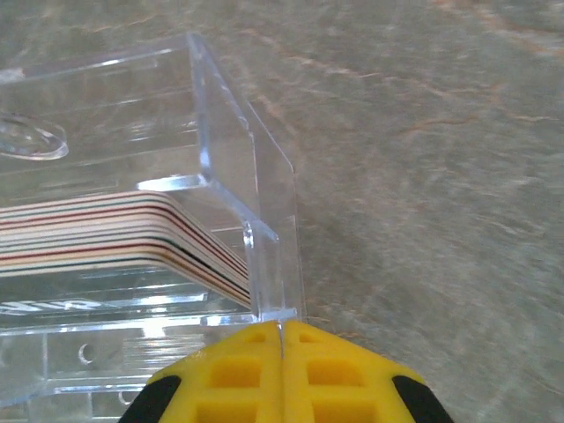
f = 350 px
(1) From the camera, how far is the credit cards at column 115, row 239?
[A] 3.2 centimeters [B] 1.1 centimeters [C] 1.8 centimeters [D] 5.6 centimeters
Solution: D
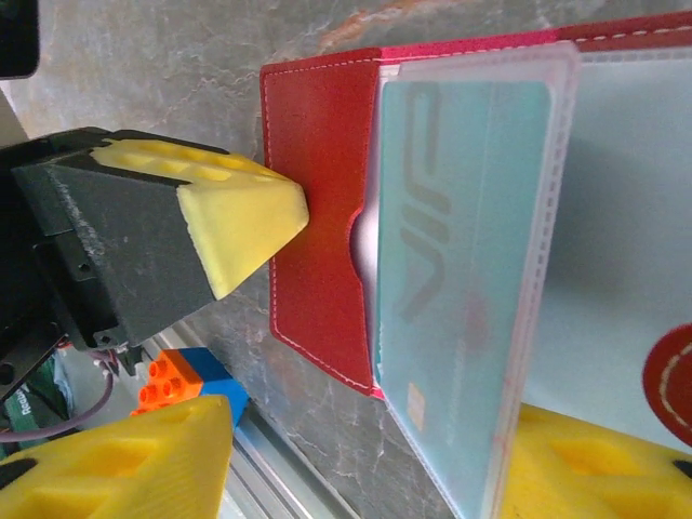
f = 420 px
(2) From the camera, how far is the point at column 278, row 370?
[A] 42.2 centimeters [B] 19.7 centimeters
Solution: B
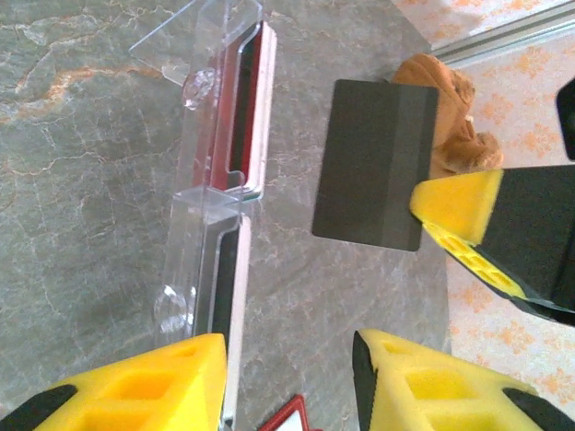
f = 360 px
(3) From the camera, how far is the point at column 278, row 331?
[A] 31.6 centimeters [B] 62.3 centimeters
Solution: A
